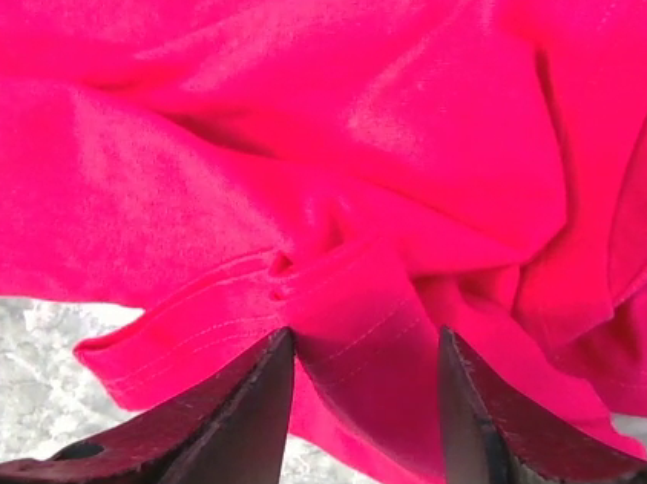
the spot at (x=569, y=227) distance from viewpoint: 18 centimetres
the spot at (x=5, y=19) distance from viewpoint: 22 centimetres
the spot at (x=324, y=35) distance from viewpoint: 19 centimetres
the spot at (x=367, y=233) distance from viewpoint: 16 centimetres
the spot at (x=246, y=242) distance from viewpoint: 19 centimetres
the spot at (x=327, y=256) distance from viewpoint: 16 centimetres
